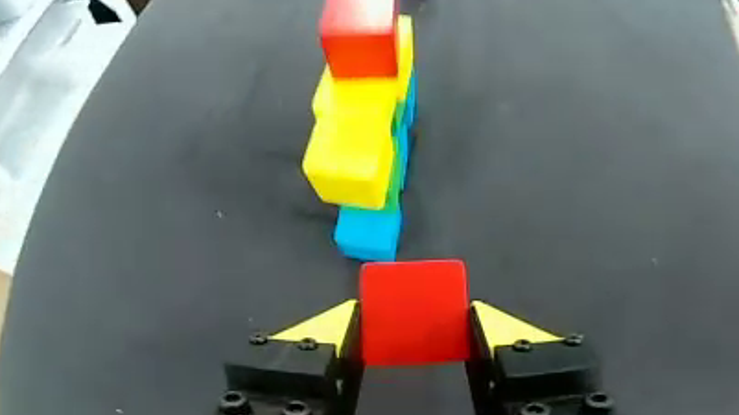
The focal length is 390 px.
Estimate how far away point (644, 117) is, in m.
0.27
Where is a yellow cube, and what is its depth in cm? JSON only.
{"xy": [349, 155], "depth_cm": 15.3}
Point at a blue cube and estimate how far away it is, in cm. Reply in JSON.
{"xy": [365, 233], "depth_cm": 19.9}
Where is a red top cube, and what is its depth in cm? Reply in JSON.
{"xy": [356, 26], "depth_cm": 14.6}
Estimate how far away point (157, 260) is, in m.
0.22
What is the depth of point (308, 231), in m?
0.23
